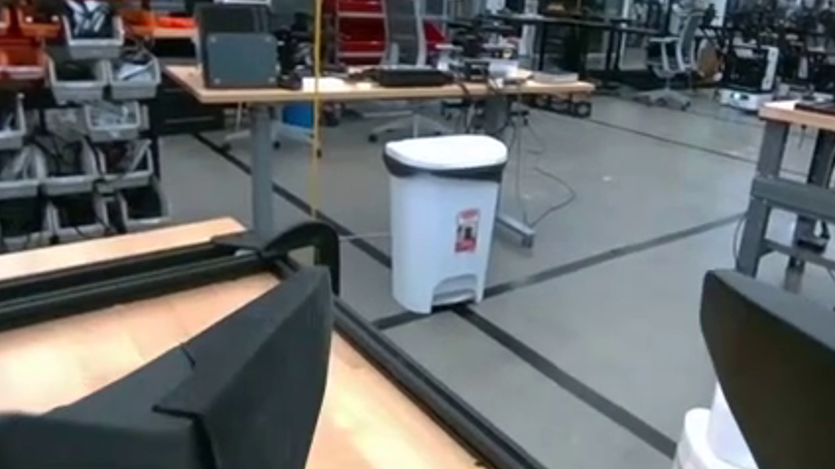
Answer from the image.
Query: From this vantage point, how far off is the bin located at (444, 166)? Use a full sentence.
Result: The camera is separated from the bin located at (444, 166) by 7.0 ft.
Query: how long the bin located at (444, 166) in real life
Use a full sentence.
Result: End to end, the bin located at (444, 166) spans about 2.0 ft.
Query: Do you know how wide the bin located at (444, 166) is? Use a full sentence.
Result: The true width of the bin located at (444, 166) is 1.2 ft.
